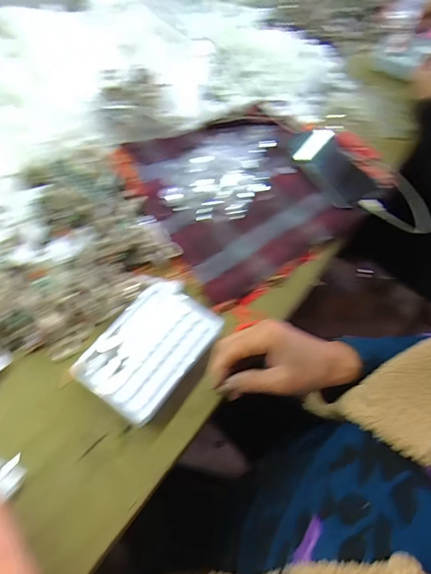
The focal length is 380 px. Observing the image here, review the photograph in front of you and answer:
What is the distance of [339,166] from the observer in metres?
0.579

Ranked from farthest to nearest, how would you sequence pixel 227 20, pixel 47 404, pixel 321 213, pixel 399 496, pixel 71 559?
pixel 227 20 → pixel 321 213 → pixel 47 404 → pixel 71 559 → pixel 399 496

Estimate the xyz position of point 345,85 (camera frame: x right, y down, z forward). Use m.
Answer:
(0.252, -0.392, 0.734)

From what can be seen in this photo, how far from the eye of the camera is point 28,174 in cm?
57.0

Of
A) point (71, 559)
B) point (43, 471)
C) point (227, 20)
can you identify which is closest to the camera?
point (71, 559)

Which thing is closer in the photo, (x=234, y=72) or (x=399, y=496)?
(x=399, y=496)

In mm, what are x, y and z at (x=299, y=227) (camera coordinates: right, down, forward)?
(111, -79, 503)

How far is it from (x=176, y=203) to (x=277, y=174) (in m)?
0.159

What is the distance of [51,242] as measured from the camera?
1.520 ft

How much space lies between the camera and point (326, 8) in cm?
81.9

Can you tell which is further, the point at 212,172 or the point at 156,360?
the point at 212,172

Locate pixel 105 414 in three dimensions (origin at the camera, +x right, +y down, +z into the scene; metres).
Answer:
(-0.113, 0.131, 0.387)

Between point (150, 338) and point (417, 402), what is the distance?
9.97 inches

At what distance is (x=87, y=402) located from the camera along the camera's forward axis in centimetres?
39.5

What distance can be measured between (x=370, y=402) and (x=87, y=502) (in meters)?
0.264

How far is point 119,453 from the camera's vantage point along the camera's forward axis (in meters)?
0.365

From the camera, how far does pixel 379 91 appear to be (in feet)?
2.355

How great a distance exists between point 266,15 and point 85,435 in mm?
891

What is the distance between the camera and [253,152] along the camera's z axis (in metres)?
0.589

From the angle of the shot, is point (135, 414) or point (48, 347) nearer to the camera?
point (135, 414)

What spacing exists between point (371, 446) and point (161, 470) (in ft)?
0.622

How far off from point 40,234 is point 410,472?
0.453 m

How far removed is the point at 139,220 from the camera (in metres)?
0.488
